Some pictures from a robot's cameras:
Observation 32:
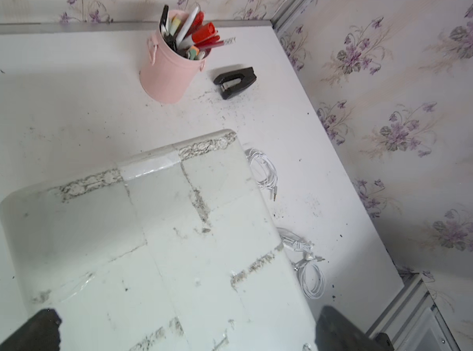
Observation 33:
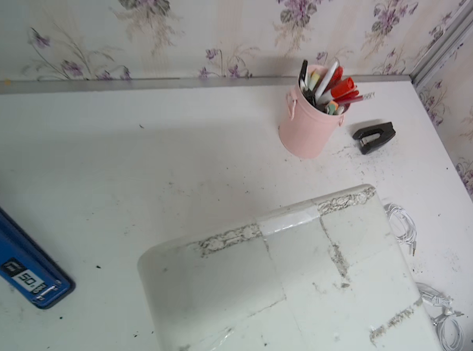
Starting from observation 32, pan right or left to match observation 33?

left

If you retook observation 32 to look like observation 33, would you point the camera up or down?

up

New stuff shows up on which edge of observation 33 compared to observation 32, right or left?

left

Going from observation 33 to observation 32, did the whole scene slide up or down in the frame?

up

